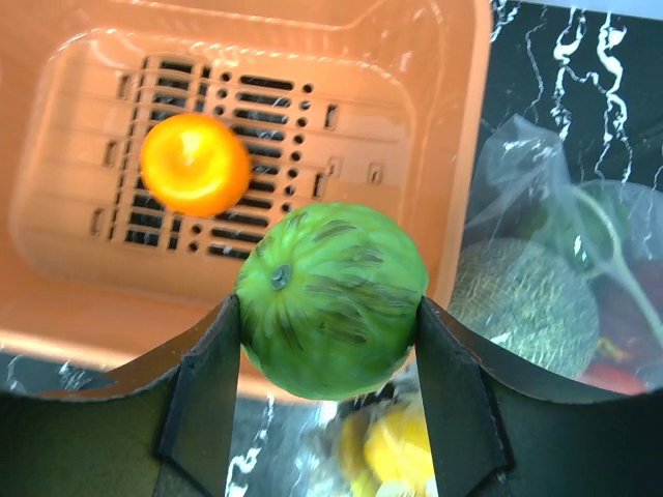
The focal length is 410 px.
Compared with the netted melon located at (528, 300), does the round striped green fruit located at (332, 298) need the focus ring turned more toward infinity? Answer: no
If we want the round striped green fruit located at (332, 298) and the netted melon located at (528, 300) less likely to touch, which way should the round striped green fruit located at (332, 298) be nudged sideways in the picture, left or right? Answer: left
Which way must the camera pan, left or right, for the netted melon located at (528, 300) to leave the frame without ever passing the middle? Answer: left
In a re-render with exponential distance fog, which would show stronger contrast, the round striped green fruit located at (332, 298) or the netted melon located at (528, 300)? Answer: the round striped green fruit
